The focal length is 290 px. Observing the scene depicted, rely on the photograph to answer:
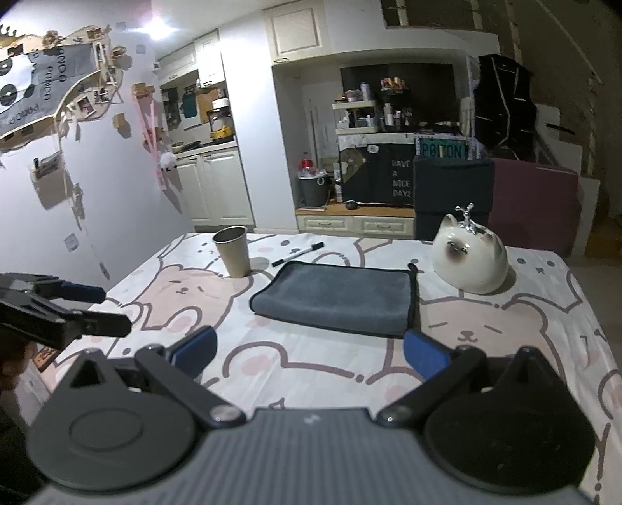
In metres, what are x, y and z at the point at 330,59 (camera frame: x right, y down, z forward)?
(0.151, -1.592, 1.830)

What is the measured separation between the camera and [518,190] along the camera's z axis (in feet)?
4.84

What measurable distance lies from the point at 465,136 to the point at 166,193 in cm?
197.9

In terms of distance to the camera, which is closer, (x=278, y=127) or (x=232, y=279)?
(x=232, y=279)

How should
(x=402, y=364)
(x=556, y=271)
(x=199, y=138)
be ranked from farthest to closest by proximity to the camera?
1. (x=199, y=138)
2. (x=556, y=271)
3. (x=402, y=364)

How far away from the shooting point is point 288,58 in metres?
1.74

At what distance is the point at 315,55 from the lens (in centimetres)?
167.7

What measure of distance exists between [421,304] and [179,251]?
28.30 inches

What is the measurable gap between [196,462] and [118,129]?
1313 millimetres

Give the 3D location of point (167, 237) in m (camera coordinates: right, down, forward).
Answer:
(-0.691, -0.133, 1.269)

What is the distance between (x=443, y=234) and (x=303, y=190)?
1979mm

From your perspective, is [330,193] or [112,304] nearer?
[112,304]

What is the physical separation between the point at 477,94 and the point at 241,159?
6.387 ft

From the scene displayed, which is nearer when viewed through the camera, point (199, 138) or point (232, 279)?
point (232, 279)

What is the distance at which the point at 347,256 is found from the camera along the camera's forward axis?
2.243 ft

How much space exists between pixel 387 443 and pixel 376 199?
231.8cm

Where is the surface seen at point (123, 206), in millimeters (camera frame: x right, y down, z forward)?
(-786, -244, 1009)

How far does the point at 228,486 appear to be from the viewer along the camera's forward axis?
1.40 inches

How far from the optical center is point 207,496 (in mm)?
33

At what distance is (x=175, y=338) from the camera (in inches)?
19.84

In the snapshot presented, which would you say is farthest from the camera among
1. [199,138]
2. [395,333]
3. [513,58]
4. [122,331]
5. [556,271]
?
[199,138]

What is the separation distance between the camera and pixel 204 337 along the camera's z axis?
11.7 centimetres

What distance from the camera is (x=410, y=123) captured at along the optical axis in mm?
1876
